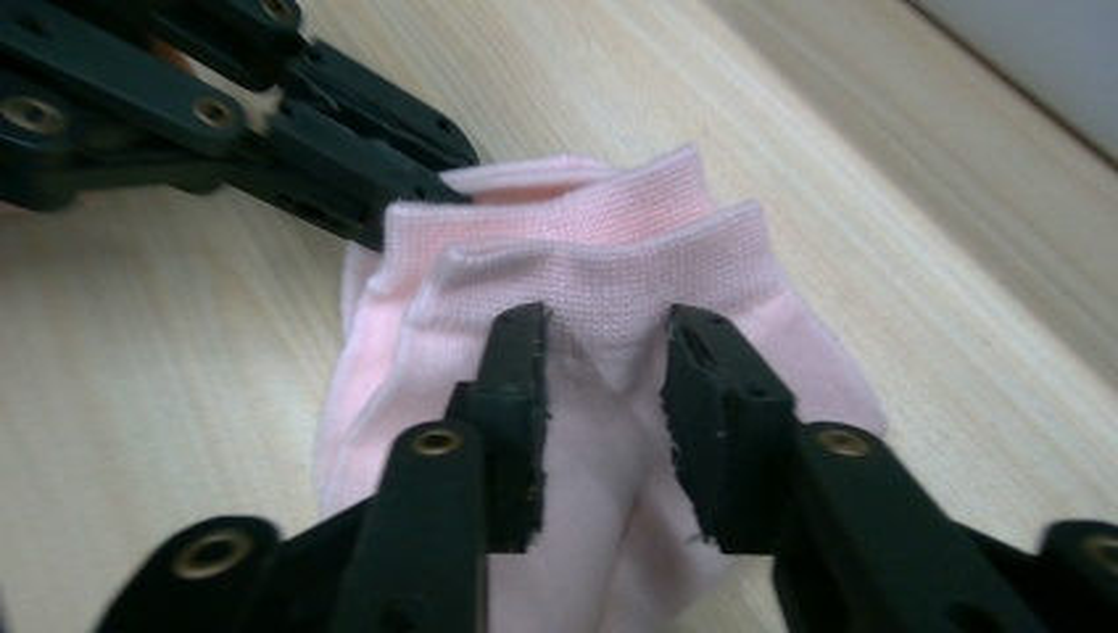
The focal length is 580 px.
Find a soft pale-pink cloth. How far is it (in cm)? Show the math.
Position in the image: (594, 241)
Endpoints: (403, 203), (725, 566)
Span in pixels = sqrt((725 - 403)**2 + (566 - 203)**2) = 485 px
Physical span ~ 8.5 cm
Depth = focal length * physical span / span in pixels = 580 * 8.5 / 485 = 10.2 cm
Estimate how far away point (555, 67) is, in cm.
15.2
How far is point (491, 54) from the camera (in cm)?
15.5
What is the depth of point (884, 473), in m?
0.060
